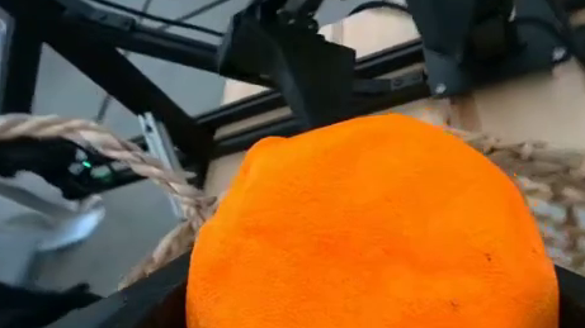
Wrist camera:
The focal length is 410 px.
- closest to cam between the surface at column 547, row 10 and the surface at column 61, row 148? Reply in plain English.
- Weighing the surface at column 547, row 10 against the surface at column 61, row 148 for camera distance, the nearer is the surface at column 547, row 10.
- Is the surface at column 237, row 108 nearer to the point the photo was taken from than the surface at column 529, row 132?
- Nope
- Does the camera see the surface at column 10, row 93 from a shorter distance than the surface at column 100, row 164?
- Yep
